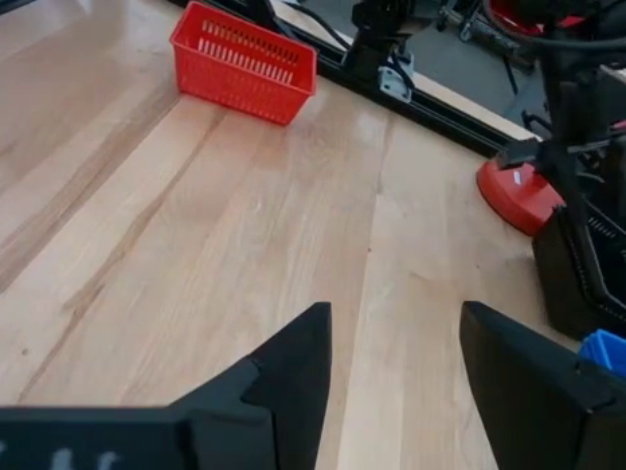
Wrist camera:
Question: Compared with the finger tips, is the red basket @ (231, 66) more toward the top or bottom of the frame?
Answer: Top

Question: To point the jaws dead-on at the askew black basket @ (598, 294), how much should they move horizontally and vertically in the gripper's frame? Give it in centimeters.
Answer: Right: 22.7 centimeters; down: 13.9 centimeters

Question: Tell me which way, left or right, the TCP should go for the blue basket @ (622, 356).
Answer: Right

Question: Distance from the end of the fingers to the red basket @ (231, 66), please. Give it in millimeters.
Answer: 406 millimeters

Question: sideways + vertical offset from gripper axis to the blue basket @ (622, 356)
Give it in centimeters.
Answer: Right: 23.1 centimeters; down: 17.6 centimeters

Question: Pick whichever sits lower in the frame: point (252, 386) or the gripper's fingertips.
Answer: Point (252, 386)

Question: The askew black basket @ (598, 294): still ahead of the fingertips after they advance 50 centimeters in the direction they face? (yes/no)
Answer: No

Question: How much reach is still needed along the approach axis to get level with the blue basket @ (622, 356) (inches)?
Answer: 9.3 inches

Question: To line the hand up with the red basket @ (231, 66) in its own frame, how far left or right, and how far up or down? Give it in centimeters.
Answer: Left: 13.5 centimeters; up: 7.1 centimeters

